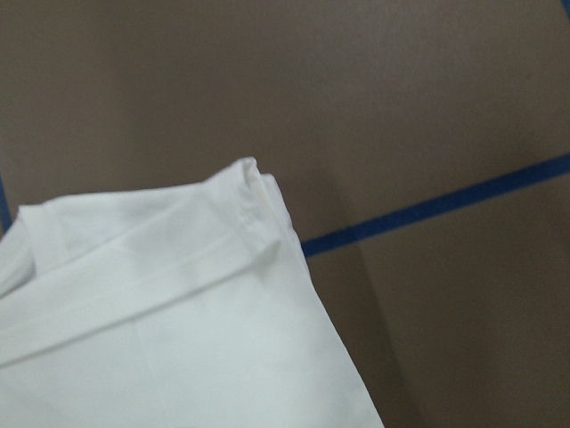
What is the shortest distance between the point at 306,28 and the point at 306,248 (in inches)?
5.34

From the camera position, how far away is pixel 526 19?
0.224 metres

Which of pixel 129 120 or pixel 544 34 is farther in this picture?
pixel 129 120

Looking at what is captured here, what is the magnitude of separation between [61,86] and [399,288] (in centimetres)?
27.6

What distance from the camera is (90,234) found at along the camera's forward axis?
282mm

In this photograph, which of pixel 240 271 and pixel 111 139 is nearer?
pixel 240 271

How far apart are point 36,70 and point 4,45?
0.040 metres

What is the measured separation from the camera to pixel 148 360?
267 mm

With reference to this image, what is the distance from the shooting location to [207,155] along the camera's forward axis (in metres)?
0.270

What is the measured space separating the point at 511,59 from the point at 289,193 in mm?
144

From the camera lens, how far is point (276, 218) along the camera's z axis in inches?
9.58

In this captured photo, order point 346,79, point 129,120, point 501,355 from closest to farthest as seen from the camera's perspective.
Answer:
point 501,355 < point 346,79 < point 129,120

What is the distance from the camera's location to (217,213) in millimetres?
255

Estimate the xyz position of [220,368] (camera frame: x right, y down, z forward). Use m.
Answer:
(-0.040, 0.096, 0.254)

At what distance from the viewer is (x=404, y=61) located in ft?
0.786

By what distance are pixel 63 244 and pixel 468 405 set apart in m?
0.275

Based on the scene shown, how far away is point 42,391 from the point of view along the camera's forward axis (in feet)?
0.941

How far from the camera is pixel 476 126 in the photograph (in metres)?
0.228

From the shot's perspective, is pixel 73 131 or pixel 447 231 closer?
pixel 447 231

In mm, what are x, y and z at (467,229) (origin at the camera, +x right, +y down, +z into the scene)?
(100, 9, 227)

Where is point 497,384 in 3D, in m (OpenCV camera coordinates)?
(0.113, 0.092, 0.220)

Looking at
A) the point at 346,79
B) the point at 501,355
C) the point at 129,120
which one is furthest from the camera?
the point at 129,120

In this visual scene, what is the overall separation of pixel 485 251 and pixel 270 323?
12.9 centimetres
